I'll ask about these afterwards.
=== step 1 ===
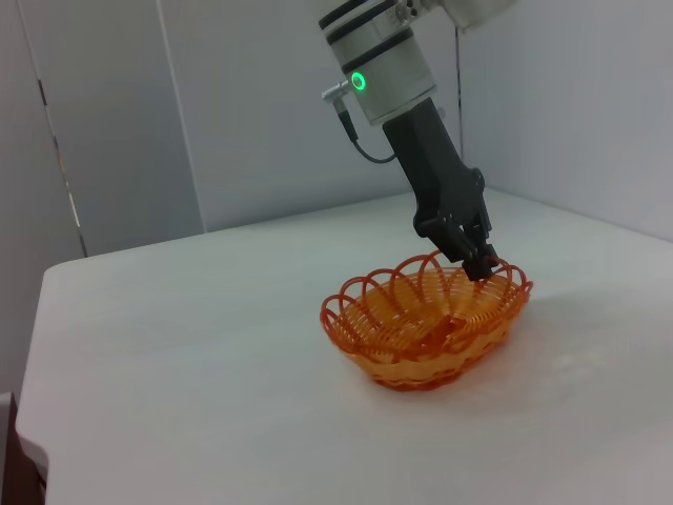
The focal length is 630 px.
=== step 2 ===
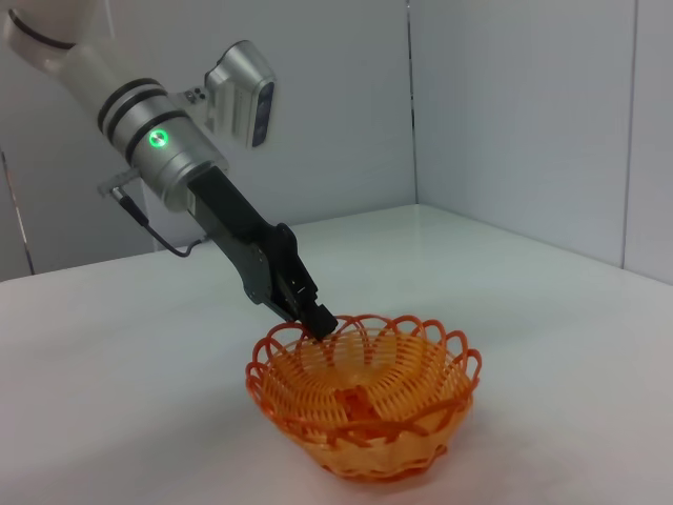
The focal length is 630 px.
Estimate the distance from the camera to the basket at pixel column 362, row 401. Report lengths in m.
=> 0.399 m.
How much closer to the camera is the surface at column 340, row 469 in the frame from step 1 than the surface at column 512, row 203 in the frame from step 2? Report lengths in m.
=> 0.414 m.
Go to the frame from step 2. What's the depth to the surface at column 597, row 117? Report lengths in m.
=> 0.613 m.
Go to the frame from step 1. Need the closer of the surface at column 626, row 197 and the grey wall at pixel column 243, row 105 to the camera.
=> The surface at column 626, row 197.
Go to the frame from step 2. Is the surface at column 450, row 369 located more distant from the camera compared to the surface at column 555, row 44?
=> Nope.
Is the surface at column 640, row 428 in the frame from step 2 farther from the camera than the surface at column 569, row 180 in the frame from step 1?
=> Nope.
